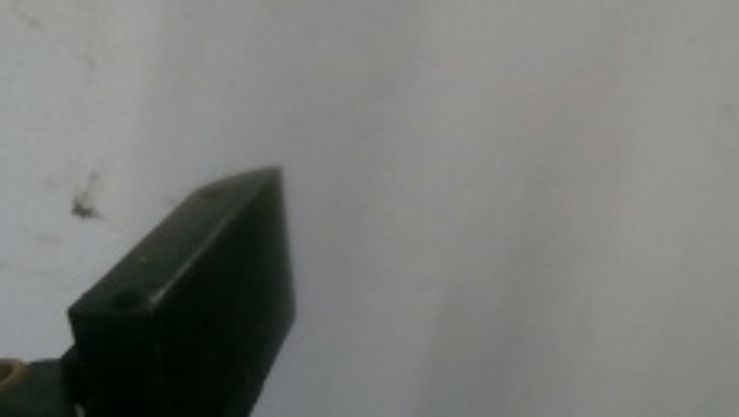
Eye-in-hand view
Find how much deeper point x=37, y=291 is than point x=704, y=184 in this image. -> 36 millimetres
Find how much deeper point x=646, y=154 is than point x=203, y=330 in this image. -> 97 millimetres
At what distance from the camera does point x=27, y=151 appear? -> 209 millimetres
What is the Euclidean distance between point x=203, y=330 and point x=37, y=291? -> 150 millimetres
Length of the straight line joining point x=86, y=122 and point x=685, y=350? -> 175 millimetres
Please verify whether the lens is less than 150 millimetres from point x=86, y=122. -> no
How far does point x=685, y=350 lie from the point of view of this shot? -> 183 millimetres
